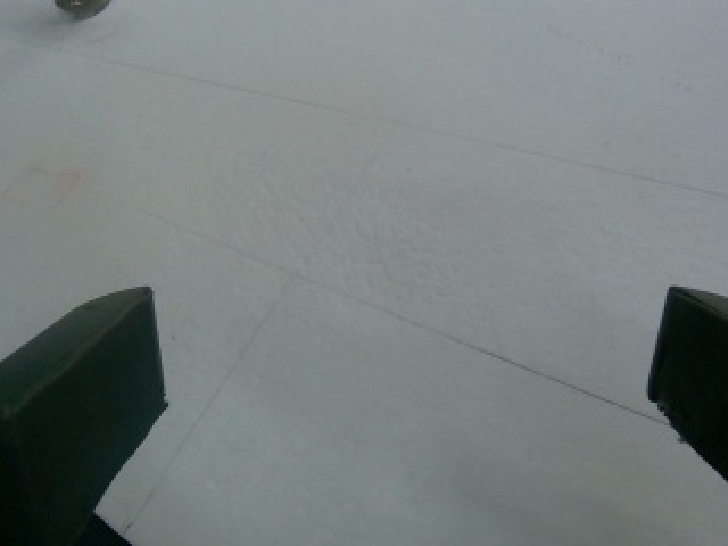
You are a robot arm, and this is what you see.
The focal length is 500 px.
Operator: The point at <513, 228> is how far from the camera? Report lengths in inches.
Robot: 7.8
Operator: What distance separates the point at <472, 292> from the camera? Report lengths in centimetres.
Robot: 18.6
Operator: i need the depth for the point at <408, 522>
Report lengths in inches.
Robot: 5.9
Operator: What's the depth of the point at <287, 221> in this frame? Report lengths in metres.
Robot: 0.221
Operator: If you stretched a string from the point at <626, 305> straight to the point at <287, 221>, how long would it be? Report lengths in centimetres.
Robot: 13.9
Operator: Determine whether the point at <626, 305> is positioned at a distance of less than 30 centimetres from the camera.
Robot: yes
